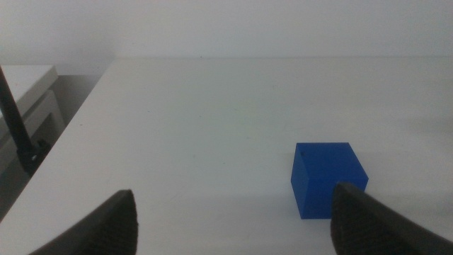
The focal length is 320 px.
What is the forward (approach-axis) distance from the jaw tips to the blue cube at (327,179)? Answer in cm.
approx. 13 centimetres
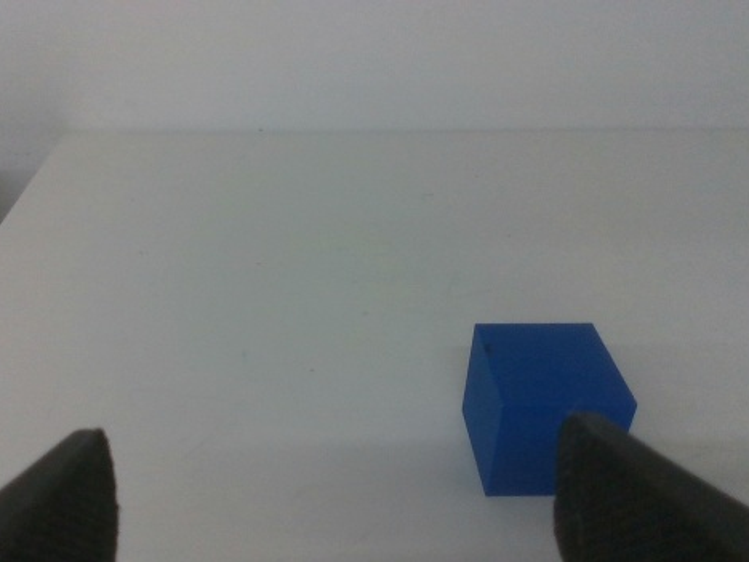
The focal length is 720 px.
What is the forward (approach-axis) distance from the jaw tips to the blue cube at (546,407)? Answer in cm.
approx. 13 centimetres
